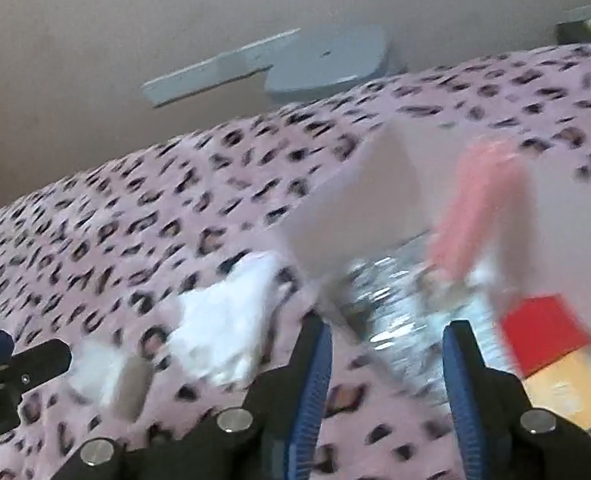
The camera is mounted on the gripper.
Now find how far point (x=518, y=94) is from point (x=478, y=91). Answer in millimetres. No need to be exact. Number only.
53

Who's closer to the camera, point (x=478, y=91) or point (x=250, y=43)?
point (x=478, y=91)

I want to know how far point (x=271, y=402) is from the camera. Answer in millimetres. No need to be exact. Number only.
86

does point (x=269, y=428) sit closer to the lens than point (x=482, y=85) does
Yes

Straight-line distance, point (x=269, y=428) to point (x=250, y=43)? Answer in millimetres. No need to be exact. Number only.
1285

